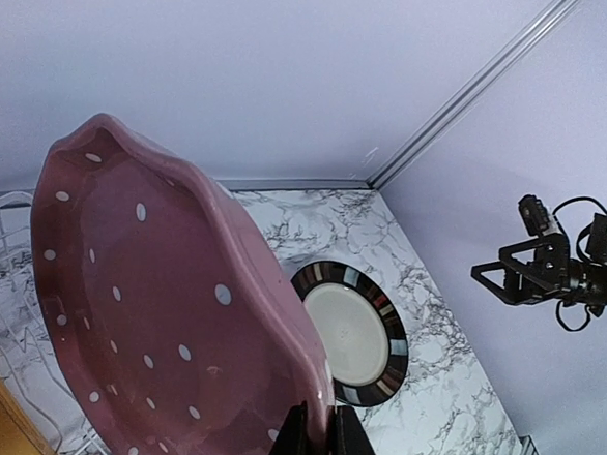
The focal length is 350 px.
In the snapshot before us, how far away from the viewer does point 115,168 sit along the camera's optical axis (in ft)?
0.437

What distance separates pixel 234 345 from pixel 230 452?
5.7cm

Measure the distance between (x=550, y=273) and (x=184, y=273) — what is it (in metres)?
0.385

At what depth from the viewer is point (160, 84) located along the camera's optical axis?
13.51 inches

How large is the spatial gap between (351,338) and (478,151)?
0.475m

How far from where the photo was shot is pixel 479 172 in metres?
0.666

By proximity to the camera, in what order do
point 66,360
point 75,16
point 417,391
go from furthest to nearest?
point 417,391, point 75,16, point 66,360

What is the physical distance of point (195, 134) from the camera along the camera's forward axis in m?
0.439

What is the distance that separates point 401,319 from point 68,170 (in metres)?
0.560

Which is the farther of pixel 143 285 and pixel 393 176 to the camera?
pixel 393 176

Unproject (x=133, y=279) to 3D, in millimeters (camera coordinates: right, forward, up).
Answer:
(-74, 139, -22)

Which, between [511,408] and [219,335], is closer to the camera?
[219,335]

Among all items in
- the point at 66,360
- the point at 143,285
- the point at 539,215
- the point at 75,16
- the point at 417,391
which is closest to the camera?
the point at 143,285

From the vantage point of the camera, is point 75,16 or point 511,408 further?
point 511,408

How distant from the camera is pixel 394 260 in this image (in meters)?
0.676

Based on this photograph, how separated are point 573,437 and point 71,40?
1.060 metres

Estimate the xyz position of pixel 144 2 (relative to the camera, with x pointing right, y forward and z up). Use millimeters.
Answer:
(-147, 253, 206)

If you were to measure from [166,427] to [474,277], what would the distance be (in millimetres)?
435

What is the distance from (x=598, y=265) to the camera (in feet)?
1.119

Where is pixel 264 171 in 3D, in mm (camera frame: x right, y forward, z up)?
(-67, 593, 97)

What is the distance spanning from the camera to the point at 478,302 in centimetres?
68.6

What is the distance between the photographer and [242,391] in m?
0.113

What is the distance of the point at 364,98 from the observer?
54.2 cm
